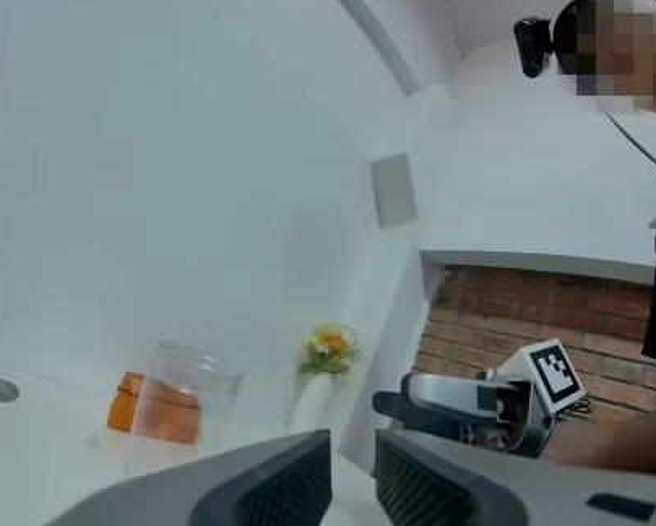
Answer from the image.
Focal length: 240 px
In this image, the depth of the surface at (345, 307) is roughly 29.0 in.
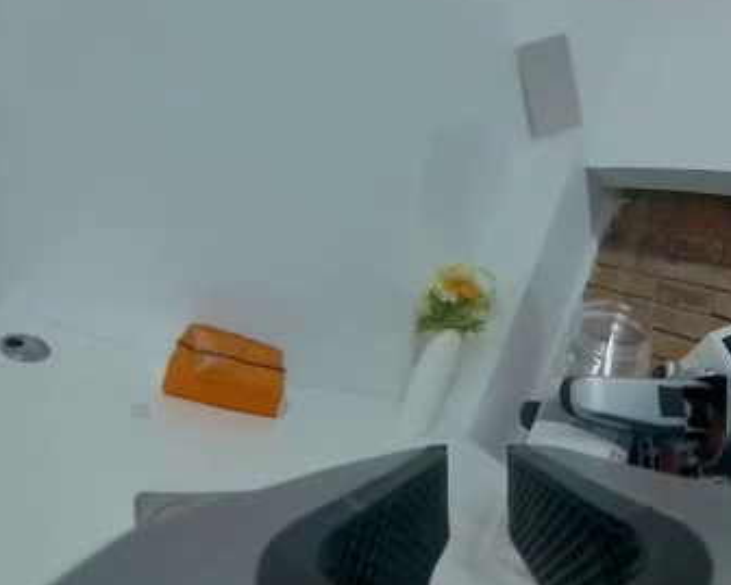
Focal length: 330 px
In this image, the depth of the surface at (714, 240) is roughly 16.2 in.
